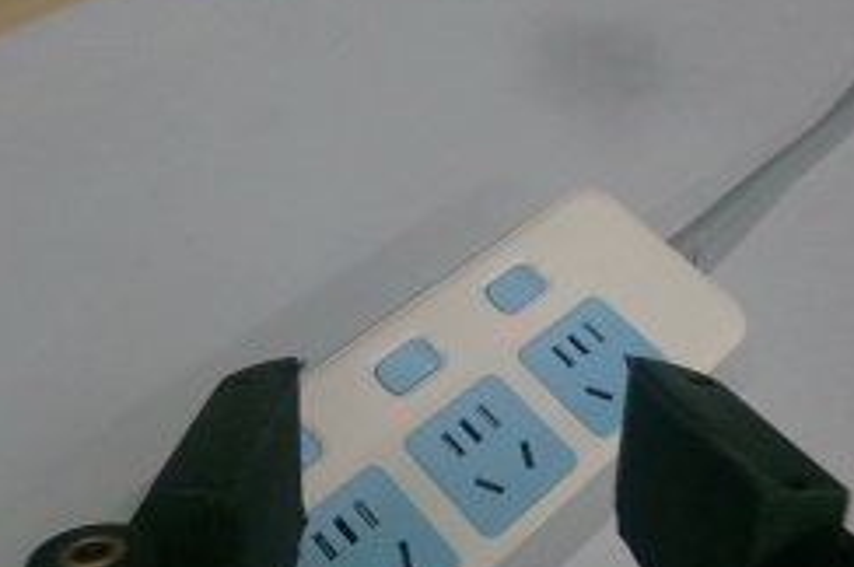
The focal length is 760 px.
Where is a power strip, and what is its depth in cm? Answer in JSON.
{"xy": [463, 400], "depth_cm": 20.6}
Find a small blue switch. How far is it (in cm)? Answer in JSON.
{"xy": [414, 358], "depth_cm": 21.1}
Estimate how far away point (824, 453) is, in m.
0.237
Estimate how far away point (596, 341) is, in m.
0.218
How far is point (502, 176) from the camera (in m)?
0.283
